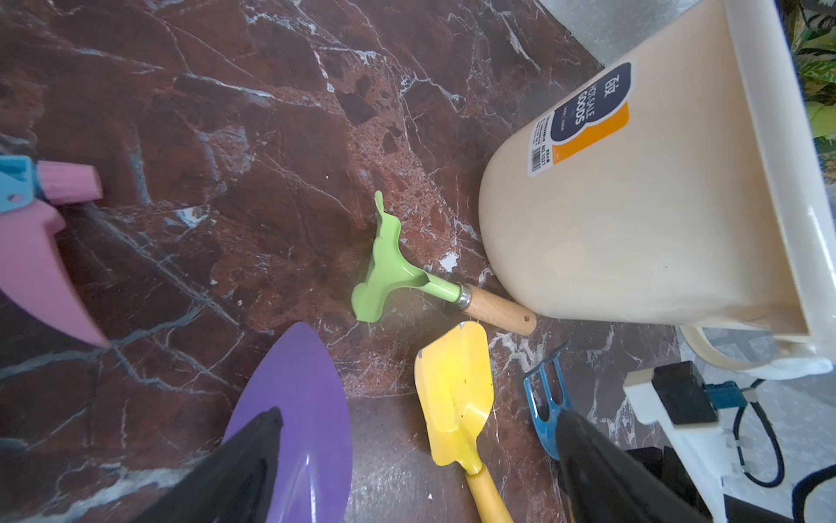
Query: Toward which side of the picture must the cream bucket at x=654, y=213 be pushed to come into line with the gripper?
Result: Left
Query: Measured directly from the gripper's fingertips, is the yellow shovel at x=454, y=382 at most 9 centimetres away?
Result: No
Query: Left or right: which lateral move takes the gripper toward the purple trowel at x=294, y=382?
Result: Left
